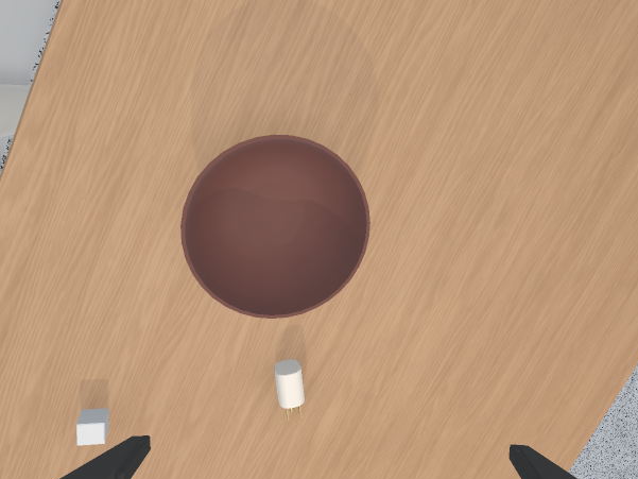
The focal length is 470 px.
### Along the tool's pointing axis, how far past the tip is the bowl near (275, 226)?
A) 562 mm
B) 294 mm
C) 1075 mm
B

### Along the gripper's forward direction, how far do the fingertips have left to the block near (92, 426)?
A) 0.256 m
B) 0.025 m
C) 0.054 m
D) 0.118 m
A

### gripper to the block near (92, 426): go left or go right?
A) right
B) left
B

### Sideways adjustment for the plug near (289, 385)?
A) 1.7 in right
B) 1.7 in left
B

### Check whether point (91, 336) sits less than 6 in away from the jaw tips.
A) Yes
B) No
B

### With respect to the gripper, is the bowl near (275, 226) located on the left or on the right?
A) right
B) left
B

